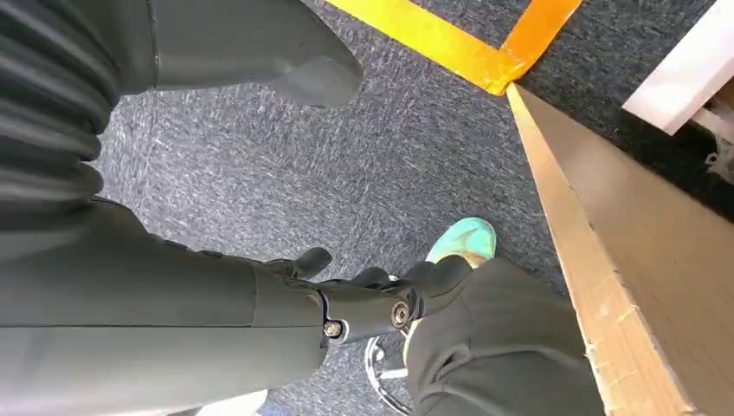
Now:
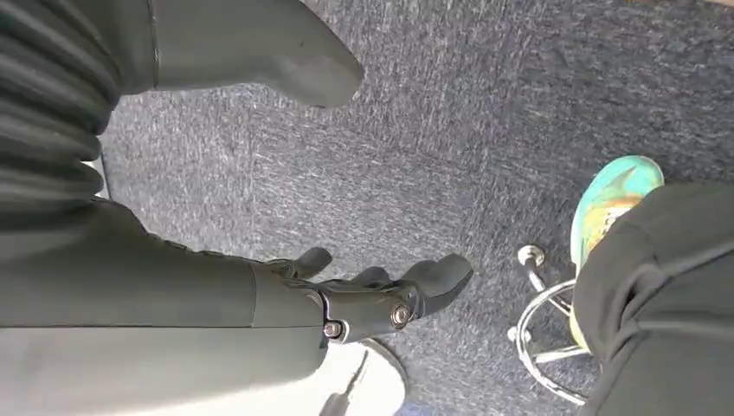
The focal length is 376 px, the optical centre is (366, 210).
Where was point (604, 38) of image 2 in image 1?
[469, 118]
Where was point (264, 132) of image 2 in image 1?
[167, 120]
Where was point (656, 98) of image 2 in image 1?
[499, 176]
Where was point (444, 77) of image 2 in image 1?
[340, 114]
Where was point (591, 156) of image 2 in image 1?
[449, 210]
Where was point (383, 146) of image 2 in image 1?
[279, 162]
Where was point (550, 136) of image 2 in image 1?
[420, 186]
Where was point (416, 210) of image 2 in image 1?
[301, 225]
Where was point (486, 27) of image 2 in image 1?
[380, 82]
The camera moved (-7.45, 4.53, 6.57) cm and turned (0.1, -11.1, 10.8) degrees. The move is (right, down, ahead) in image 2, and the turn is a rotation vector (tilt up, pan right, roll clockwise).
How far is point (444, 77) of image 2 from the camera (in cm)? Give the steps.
In image 1: (340, 114)
Lens distortion: small
Corrected for the turn = (340, 114) rotated by (-0.1, 11.1, -10.8) degrees = (395, 114)
Parallax in x = 395 − 444 = -49 px
Pixels from centre = 395 − 366 = 29 px
Depth = (focal length × move right − pixels from centre × move ahead) / parallax = (376 × (-7.45) − 29 × 6.57) / (-49) = (-2801.2 − 190.53) / (-49) = -2991.73 / (-49) = 61.1 cm
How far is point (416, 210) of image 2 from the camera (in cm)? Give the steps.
In image 1: (301, 225)
Lens distortion: small
Corrected for the turn = (301, 225) rotated by (-0.1, 11.1, -10.8) degrees = (378, 230)
Parallax in x = 378 − 416 = -38 px
Pixels from centre = 378 − 366 = 12 px
Depth = (focal length × move right − pixels from centre × move ahead) / parallax = (376 × (-7.45) − 12 × 6.57) / (-38) = (-2801.2 − 78.84) / (-38) = -2880.04 / (-38) = 75.8 cm
